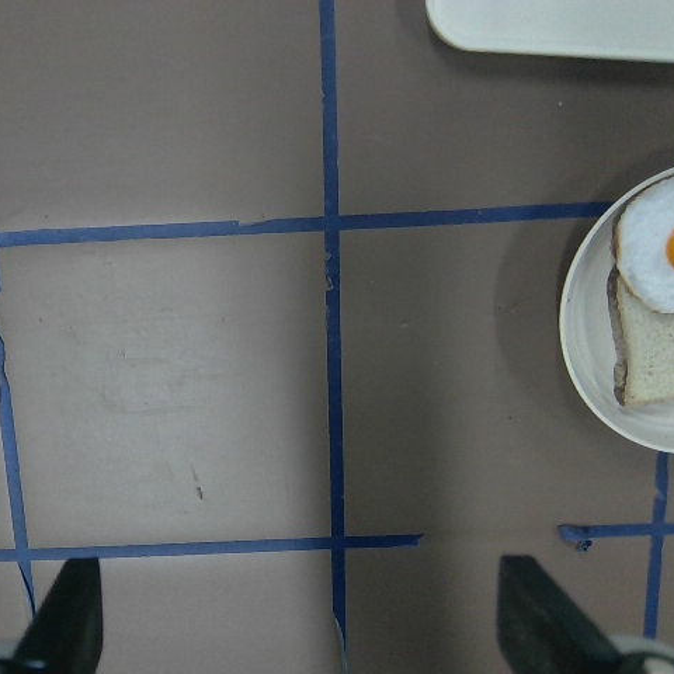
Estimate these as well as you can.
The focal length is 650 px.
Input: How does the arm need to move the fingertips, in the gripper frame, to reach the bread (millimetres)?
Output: right 262 millimeters, then up 27 millimeters, then forward 289 millimeters
